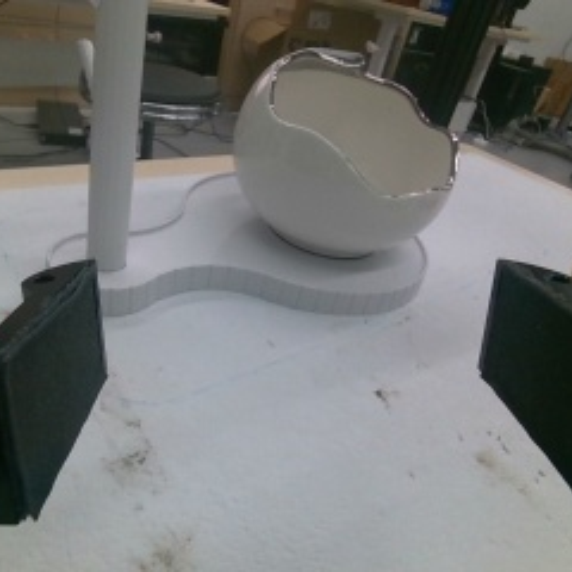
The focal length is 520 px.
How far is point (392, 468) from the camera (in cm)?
21.0
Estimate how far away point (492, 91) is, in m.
3.566
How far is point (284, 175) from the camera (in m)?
0.279
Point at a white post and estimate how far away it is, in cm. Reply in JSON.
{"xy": [120, 41], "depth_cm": 20.8}
